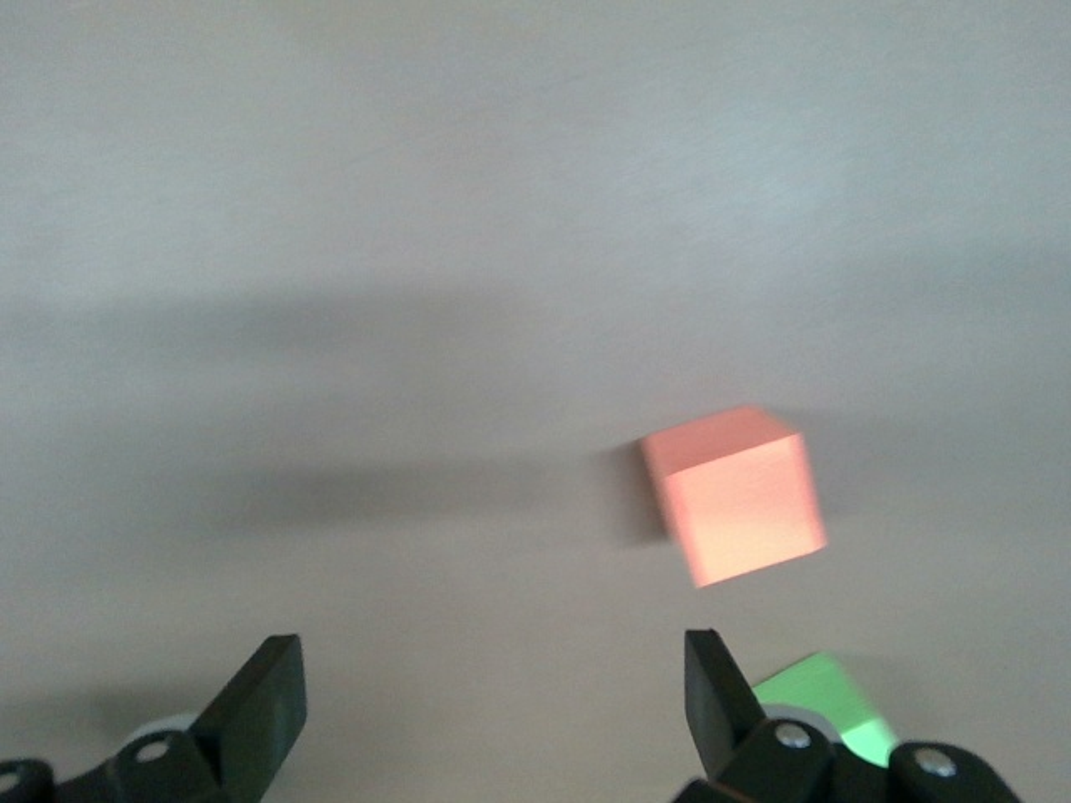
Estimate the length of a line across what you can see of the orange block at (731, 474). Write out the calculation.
Real size ≈ 8.2 cm
Endpoints: (714, 415), (760, 568)
Size in pixels = √((760 - 714)² + (568 - 415)²) = 160 px
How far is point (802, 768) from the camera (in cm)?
9.6
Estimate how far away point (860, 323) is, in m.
0.34
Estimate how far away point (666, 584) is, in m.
0.37
